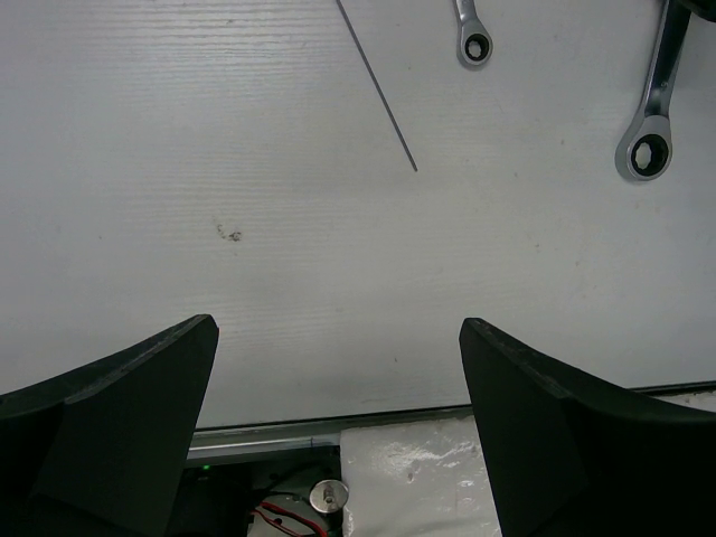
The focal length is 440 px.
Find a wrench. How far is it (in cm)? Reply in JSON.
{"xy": [473, 39], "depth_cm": 27.7}
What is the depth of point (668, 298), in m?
0.336
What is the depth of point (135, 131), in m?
0.266
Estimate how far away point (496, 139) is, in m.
0.294
